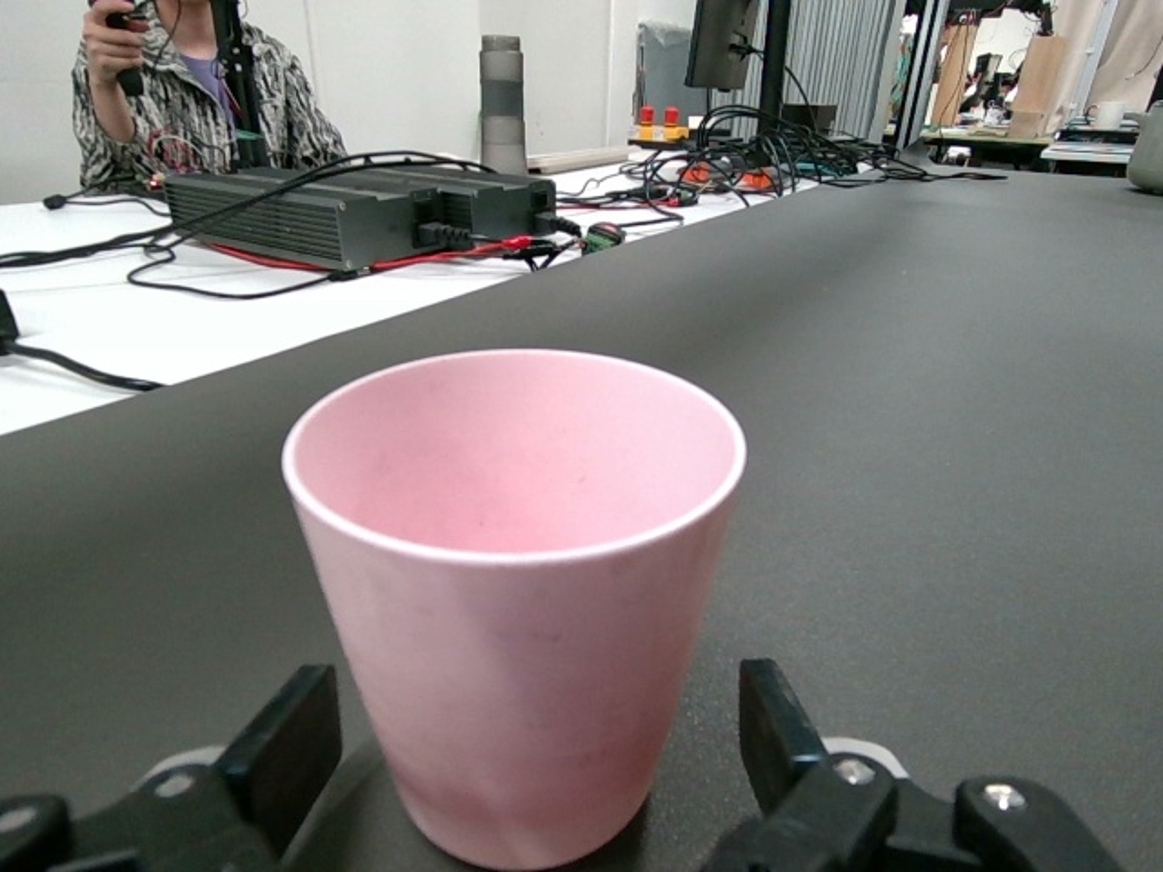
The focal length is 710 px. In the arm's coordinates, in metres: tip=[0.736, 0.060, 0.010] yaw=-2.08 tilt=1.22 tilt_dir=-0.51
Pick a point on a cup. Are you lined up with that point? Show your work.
Cup: at (515, 513)
Going straight down, the gripper lands at: (543, 722)
Offset right in the image ≈ -0.006 m
Offset up in the image ≈ 0.015 m
Image right, in the arm's axes = (cos(yaw), sin(yaw)) = (cos(-2.08), sin(-2.08)) = (-0.487, -0.873)
Image up, in the arm's axes = (-sin(yaw), cos(yaw)) = (0.873, -0.487)
Move = offset right × image right + offset up × image up = -0.006 × (-0.487, -0.873) + 0.015 × (0.873, -0.487) = (0.016, -0.002) m
New position = tip + move = (0.736, 0.060) + (0.016, -0.002) = (0.752, 0.058) m
Distance to move = √(0.016² + (-0.002)²) = 0.016 m
Lined up (within 0.02 m)? 0.016 < 0.02, so yes
